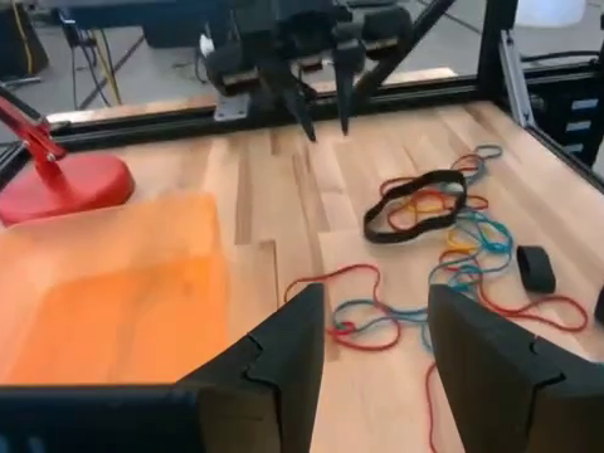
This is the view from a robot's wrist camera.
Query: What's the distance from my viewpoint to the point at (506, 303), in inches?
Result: 13
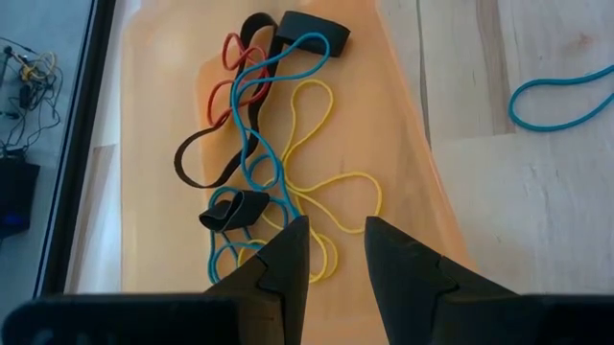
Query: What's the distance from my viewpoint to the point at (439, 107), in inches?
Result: 7
